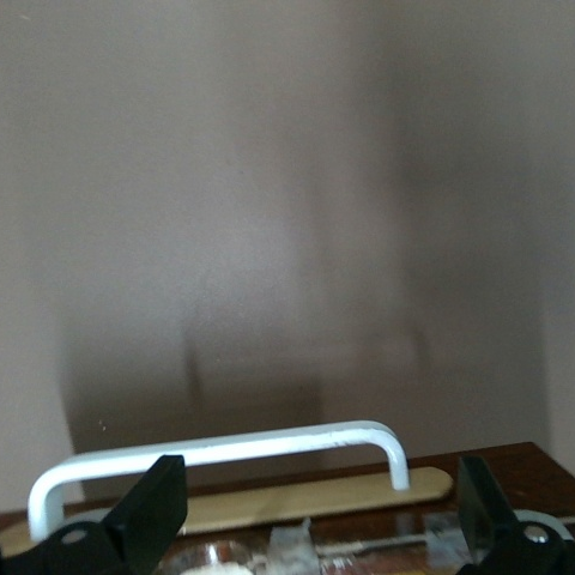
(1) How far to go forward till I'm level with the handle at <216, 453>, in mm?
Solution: 54 millimeters forward.
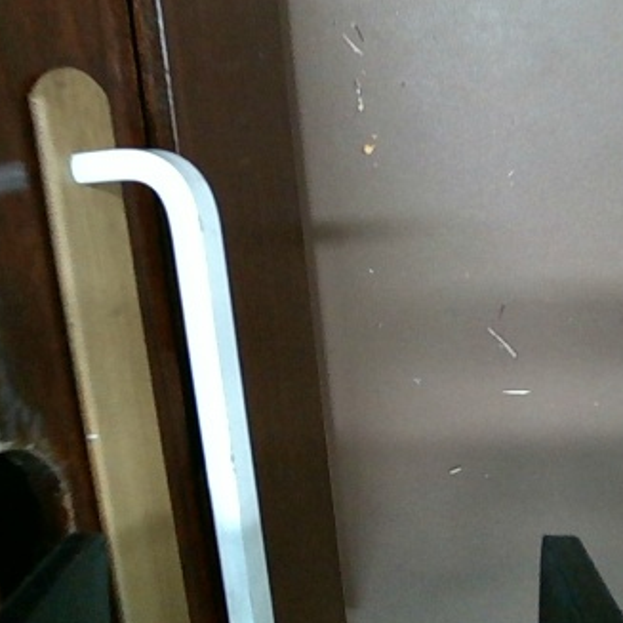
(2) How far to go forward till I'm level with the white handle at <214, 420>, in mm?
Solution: 21 millimeters forward.
